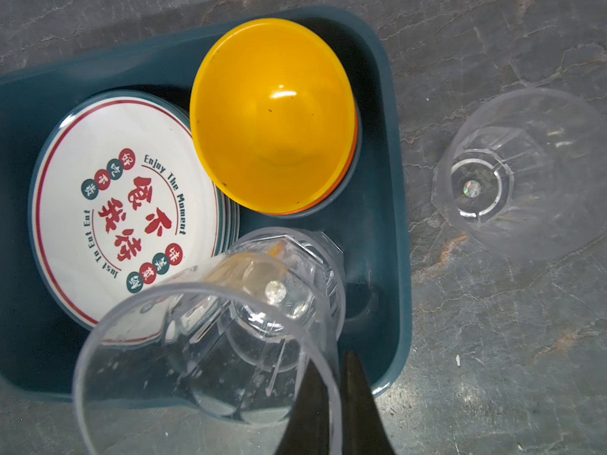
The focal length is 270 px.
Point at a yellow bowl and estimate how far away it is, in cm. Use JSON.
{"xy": [273, 111], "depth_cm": 20.1}
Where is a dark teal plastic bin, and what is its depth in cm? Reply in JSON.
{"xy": [35, 339], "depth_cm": 24.6}
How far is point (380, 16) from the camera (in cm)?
23.7
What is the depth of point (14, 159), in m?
0.246
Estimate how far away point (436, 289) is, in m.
0.234
